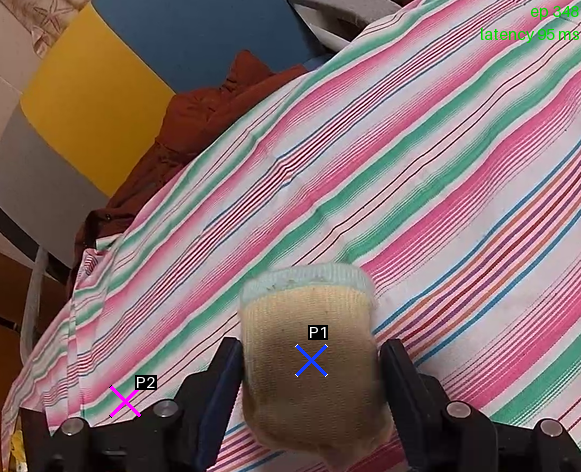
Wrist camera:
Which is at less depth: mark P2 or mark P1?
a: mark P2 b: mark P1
b
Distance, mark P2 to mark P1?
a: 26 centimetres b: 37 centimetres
a
